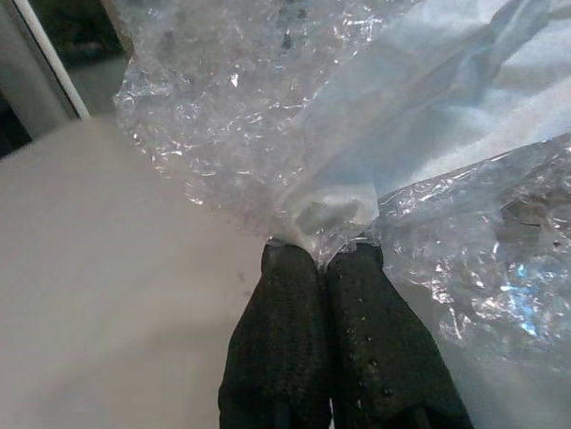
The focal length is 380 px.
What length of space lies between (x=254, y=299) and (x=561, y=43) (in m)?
0.09

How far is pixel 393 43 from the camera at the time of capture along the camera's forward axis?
85 millimetres

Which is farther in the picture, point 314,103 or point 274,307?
point 314,103

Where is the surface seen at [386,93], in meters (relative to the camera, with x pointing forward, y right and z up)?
(0.087, 0.023, 0.028)

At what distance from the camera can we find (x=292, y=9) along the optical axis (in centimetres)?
9.2

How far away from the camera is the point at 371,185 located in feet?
0.30

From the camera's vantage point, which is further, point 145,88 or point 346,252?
point 145,88

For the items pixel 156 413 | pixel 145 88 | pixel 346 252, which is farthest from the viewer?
pixel 156 413

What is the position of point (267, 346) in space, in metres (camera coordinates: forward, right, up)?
(0.060, -0.003, -0.021)

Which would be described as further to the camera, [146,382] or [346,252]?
[146,382]

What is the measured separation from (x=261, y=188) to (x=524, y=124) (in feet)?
0.22

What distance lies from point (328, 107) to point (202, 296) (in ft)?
0.47

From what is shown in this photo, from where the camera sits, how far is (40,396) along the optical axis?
0.570 feet

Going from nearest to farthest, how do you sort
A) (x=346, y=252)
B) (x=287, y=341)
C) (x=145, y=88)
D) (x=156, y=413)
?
(x=287, y=341) → (x=346, y=252) → (x=145, y=88) → (x=156, y=413)

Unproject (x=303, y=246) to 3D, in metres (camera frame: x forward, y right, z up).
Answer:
(0.087, 0.004, -0.008)

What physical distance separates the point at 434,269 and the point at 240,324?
0.06m

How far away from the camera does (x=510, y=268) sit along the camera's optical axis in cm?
9.3

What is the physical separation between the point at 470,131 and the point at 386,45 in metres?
0.03

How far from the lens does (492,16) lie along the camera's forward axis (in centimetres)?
8.0

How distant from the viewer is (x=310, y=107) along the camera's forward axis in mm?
92

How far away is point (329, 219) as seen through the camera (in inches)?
3.40

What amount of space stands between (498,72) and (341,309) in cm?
6.6

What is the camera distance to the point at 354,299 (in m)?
0.07
